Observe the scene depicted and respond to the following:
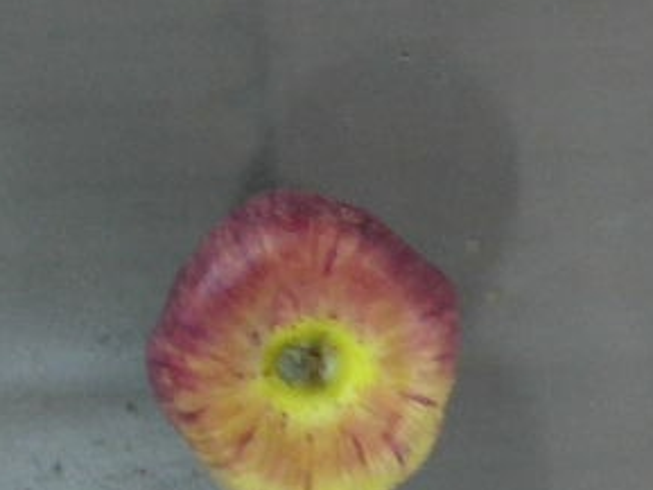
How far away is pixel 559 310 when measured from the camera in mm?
269

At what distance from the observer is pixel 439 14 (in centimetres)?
25.7

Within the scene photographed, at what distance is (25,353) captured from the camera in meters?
0.28

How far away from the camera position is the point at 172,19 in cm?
26.0

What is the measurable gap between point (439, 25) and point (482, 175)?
3.9 cm

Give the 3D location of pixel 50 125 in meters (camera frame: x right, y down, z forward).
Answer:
(-0.070, -0.030, 0.266)

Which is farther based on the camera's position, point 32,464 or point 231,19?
point 32,464

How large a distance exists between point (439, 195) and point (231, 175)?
2.09 inches

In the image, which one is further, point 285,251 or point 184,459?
point 184,459

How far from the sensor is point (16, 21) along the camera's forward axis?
262mm

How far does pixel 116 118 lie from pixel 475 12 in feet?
0.31

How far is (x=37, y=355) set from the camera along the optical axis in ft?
0.91

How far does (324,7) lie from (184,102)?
1.68 inches

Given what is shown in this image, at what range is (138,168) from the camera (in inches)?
10.50

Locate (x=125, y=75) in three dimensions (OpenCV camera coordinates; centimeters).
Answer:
(-5.1, -4.3, 26.3)

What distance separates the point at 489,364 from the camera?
0.893 feet

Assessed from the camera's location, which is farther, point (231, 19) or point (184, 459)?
point (184, 459)

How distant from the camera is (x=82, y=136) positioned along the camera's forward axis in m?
0.27

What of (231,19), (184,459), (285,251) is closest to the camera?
(285,251)

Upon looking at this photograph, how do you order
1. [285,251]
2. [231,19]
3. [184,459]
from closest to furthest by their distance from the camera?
[285,251], [231,19], [184,459]

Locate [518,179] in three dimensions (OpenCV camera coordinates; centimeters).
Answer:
(4.9, -1.7, 26.3)
